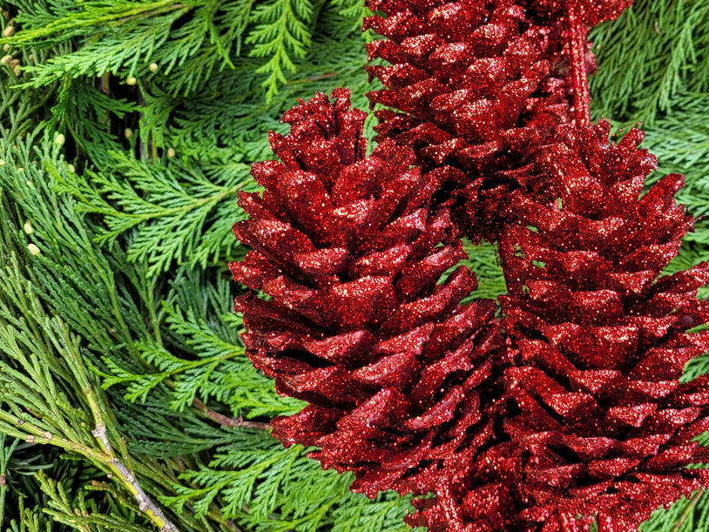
How wide do my fingers need to spread to hold the elongated red pine cone at (362, 304)? Give it in cm. No need to be exact. Return JSON. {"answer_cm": 5}
Next, the distance between the elongated red pine cone at (362, 304) and the red painted stick at (579, 70). Give it in cm. No need to be exact. Return JSON. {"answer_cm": 10}
Roughly how long would you say the elongated red pine cone at (362, 304) is? Give it in cm. No need to be exact. Return JSON. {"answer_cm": 9}
Between the elongated red pine cone at (362, 304) and the red painted stick at (579, 70), which is further from where the shot was taken? Return JSON. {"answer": "red painted stick"}
